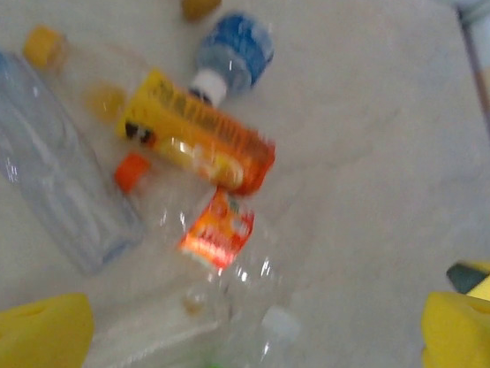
Query: As viewed from the wrist camera, by how much is the bottle at <26, 130> above or below the gripper's line? [millimeters] Reply in plain English.
Result: Around 2 millimetres up, I think.
Query: How far do I shift left or right to line up with the bottle at <26, 130>? [millimeters] Reply in plain English.
Result: My estimate is 151 millimetres left.
Query: How far ahead along the tool axis is the bottle at <26, 130> from the TCP? [millimeters] Reply in plain English.
Result: That'd be 150 millimetres.
